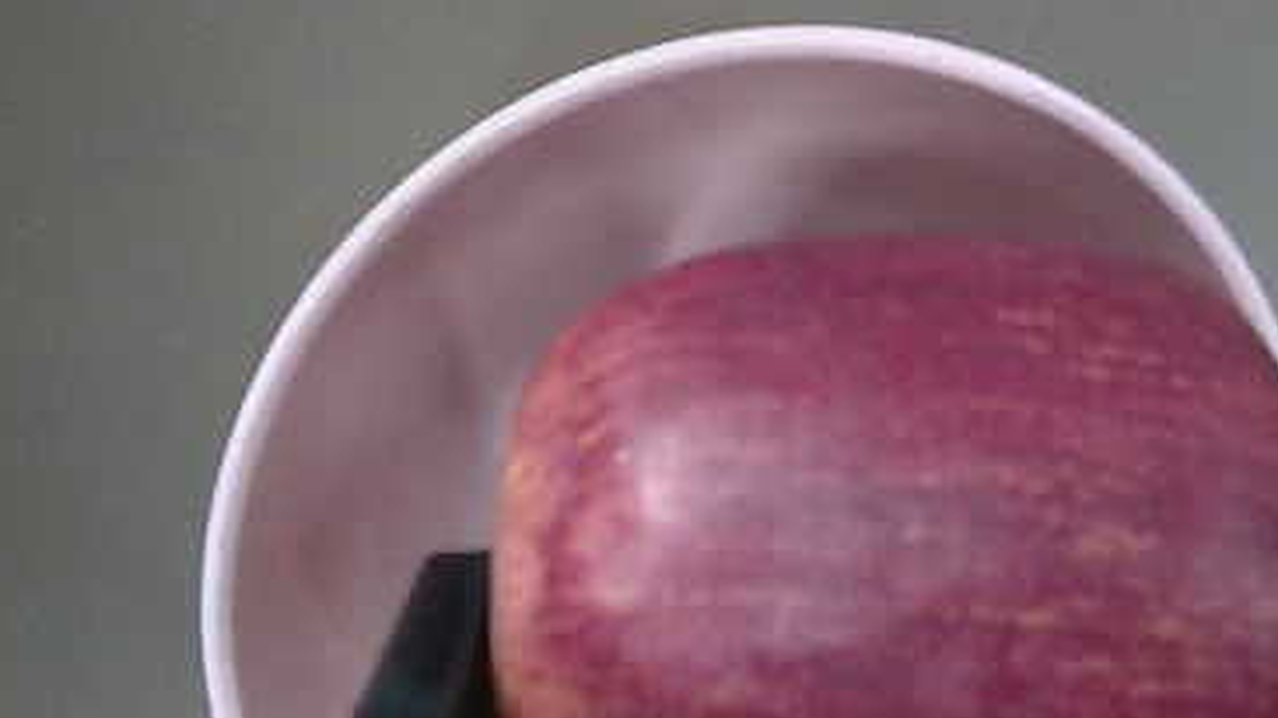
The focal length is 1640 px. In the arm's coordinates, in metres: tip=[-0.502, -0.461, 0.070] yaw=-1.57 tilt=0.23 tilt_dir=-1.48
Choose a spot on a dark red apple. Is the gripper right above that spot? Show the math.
Dark red apple: at (922, 642)
Going straight down, the gripper lands at: (892, 633)
Offset right in the picture ≈ -0.007 m
Offset up in the picture ≈ 0.014 m
Picture right, in the arm's axes = (cos(yaw), sin(yaw)) = (cos(-1.57), sin(-1.57)) = (0.001, -1.000)
Picture up, in the arm's axes = (-sin(yaw), cos(yaw)) = (1.000, 0.001)
Move = offset right × picture right + offset up × picture up = -0.007 × (0.001, -1.000) + 0.014 × (1.000, 0.001) = (0.014, 0.007) m
New position = tip + move = (-0.502, -0.461) + (0.014, 0.007) = (-0.488, -0.454) m
Length of the move = √(0.014² + 0.007²) = 0.016 m
Lined up (within 0.02 m)? 0.016 < 0.02, so yes
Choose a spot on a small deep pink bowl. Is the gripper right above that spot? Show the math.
Small deep pink bowl: at (772, 134)
Going straight down, the gripper lands at: (892, 633)
Offset right in the picture ≈ -0.003 m
Offset up in the picture ≈ 0.044 m
Picture right, in the arm's axes = (cos(yaw), sin(yaw)) = (cos(-1.57), sin(-1.57)) = (0.001, -1.000)
Picture up, in the arm's axes = (-sin(yaw), cos(yaw)) = (1.000, 0.001)
Move = offset right × picture right + offset up × picture up = -0.003 × (0.001, -1.000) + 0.044 × (1.000, 0.001) = (0.044, 0.003) m
New position = tip + move = (-0.502, -0.461) + (0.044, 0.003) = (-0.458, -0.458) m
Length of the move = √(0.044² + 0.003²) = 0.044 m
Lined up (within 0.02 m)? 0.044 ≥ 0.02, so no
